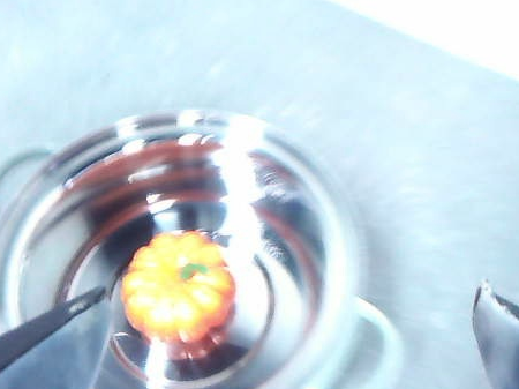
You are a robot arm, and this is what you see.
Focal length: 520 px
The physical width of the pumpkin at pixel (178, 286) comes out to 82 millimeters.
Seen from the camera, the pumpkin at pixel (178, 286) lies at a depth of 353 millimeters.
